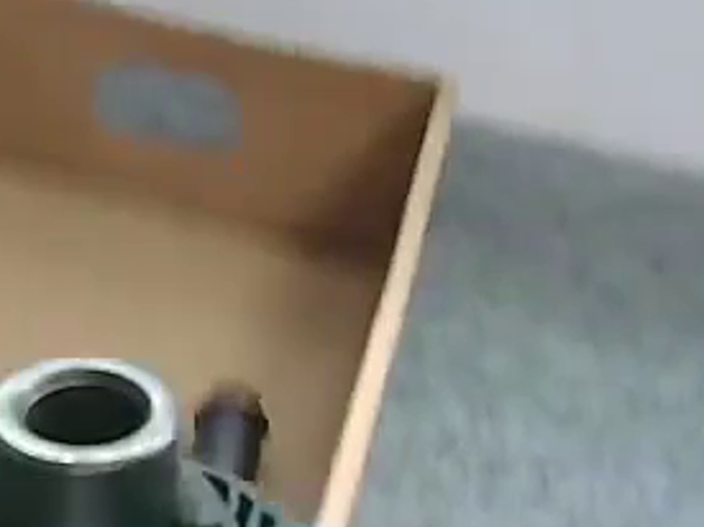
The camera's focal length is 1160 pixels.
Q: Which sits closer to the camera, the point at (339, 136) or the point at (272, 1), in this frame?
A: The point at (339, 136), by the look of it.
Q: Nearer to camera: the point at (172, 336), or the point at (508, 234)?
A: The point at (172, 336) is closest.
Q: Checking: how far is the point at (684, 410) from my camera right now?
A: Estimated at 36.9 cm.
Q: how far away is the point at (221, 200) from the point at (172, 336)
A: Estimated: 6.4 cm.
Q: From the camera's point of view, is the point at (47, 80) more than 30 cm away?
A: Yes
Q: Checking: how far is the point at (221, 200) from my camera right now?
A: Maybe 40.0 cm.
